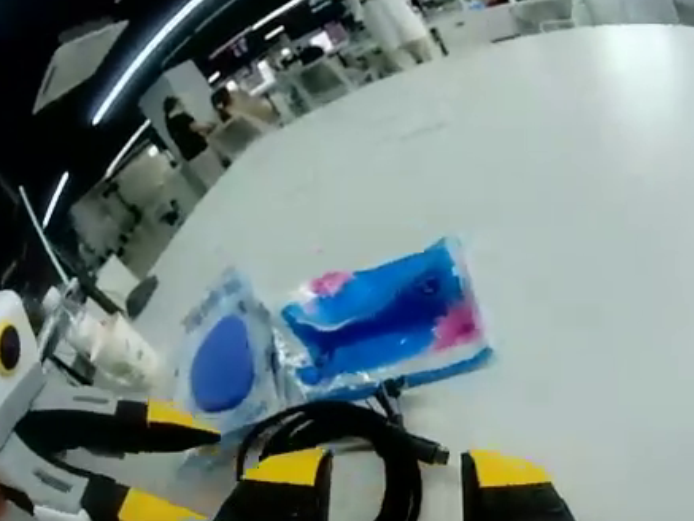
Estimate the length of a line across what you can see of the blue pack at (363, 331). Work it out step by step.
True size ≈ 13.1 cm
Edges: (283, 356), (473, 299)
Apparent size = √((473 - 283)² + (356 - 299)²) = 198 px
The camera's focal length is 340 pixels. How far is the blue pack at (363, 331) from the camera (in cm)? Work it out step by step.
Distance = focal length × true size / apparent size = 340 × 13.1 / 198 = 22.5 cm
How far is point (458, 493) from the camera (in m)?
0.14
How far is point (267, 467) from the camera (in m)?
0.09
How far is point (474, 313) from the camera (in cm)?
19.5
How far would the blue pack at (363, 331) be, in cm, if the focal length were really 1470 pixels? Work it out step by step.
Distance = focal length × true size / apparent size = 1470 × 13.1 / 198 = 97.3 cm
